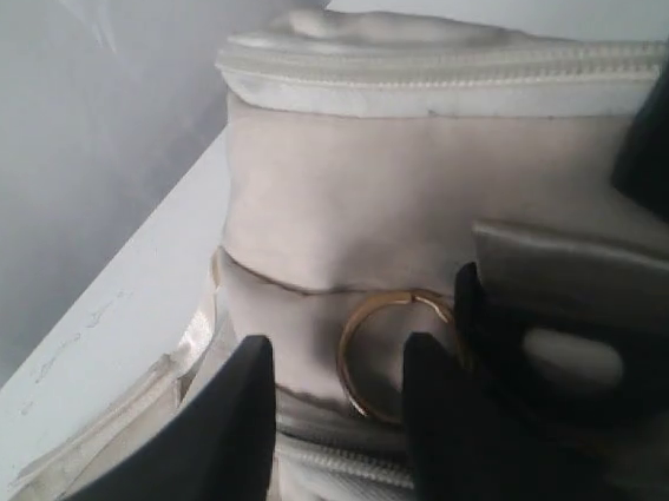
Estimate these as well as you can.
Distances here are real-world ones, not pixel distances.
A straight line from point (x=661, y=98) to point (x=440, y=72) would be 3.6 centimeters long.
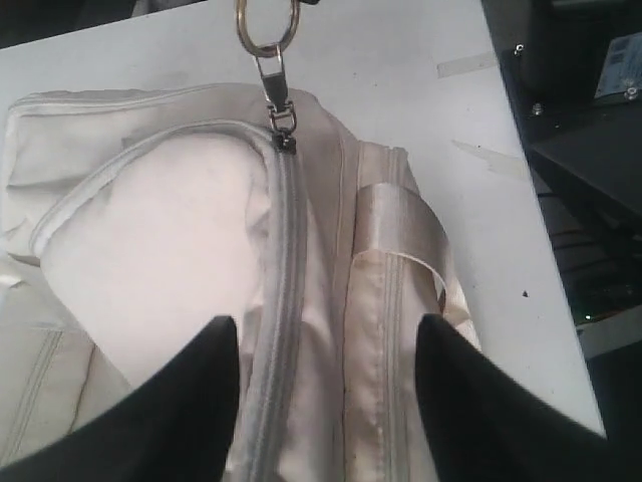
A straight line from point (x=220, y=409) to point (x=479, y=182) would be 32.8 centimeters long.
